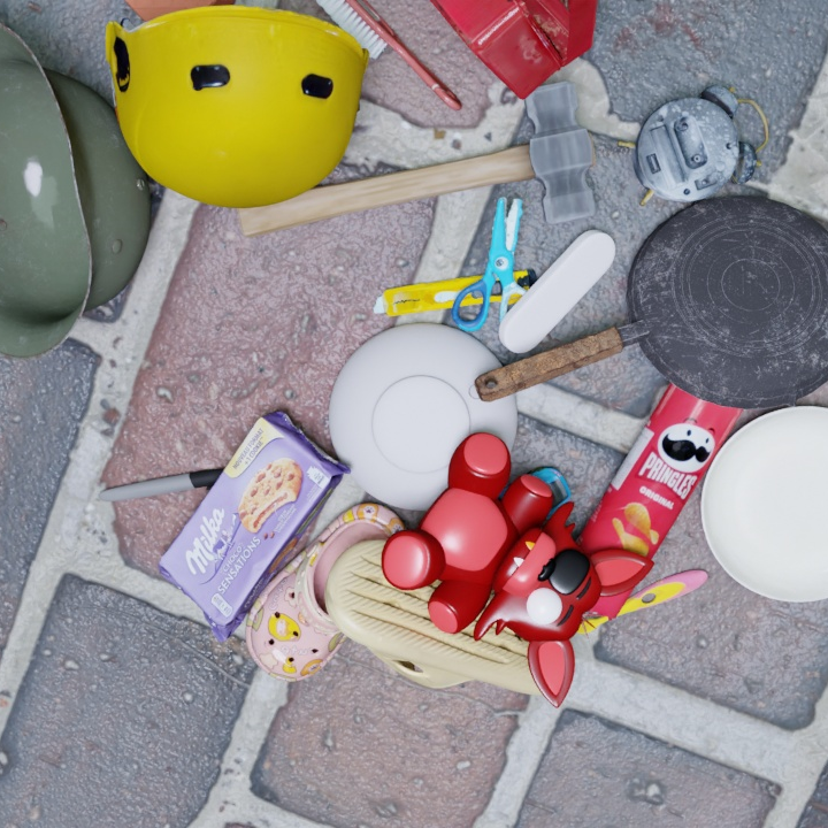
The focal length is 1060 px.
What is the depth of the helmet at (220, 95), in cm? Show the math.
Opposite edges: (106, 57), (368, 57)
Actual size across the line of sight ≈ 21.3 cm
Size in the image = 368 - 106 = 262 px
Depth = focal length * actual size / size in the image = 1060 * 21.3 / 262 = 86.2 cm
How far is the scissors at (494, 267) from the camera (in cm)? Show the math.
Opposite edges: (522, 200), (465, 331)
Actual size across the line of sight ≈ 12.8 cm
Size in the image = sqrt((522 - 465)^2 + (331 - 200)^2) = 143 px
Depth = focal length * actual size / size in the image = 1060 * 12.8 / 143 = 94.9 cm
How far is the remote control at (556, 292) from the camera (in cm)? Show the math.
Opposite edges: (609, 235), (505, 347)
Actual size across the line of sight ≈ 13.8 cm
Size in the image = sqrt((609 - 505)^2 + (347 - 235)^2) = 153 px
Depth = focal length * actual size / size in the image = 1060 * 13.8 / 153 = 95.6 cm
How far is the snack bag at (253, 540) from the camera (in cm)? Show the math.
Opposite edges: (310, 439), (195, 602)
Actual size across the line of sight ≈ 18.5 cm
Size in the image = sqrt((310 - 195)^2 + (602 - 439)^2) = 199 px
Depth = focal length * actual size / size in the image = 1060 * 18.5 / 199 = 98.5 cm
